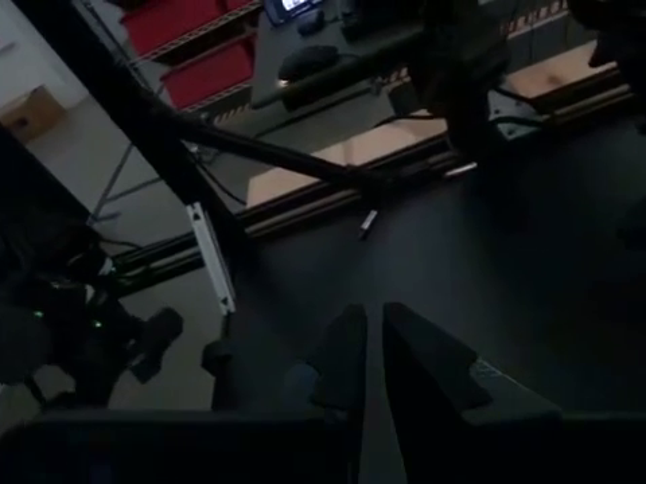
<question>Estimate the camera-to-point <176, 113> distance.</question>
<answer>Around 50.7 centimetres.</answer>
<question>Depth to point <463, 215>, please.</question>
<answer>Around 51.5 centimetres.</answer>
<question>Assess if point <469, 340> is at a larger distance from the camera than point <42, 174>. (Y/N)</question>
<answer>N.</answer>
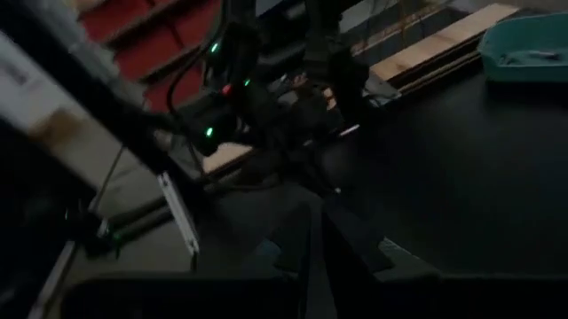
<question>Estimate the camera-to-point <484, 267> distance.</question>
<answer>Around 30.0 centimetres.</answer>
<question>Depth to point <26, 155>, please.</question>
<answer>Around 220.3 centimetres.</answer>
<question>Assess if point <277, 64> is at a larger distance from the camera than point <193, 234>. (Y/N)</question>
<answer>Y.</answer>
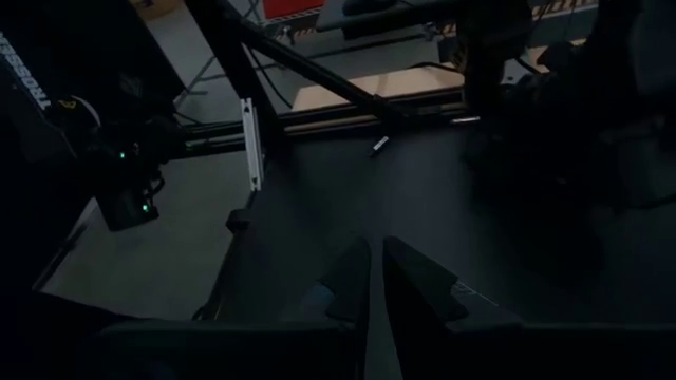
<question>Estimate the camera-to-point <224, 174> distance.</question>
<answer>Around 203.1 centimetres.</answer>
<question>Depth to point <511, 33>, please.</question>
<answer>Around 41.9 centimetres.</answer>
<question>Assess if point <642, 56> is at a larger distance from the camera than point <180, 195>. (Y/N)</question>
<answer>N.</answer>
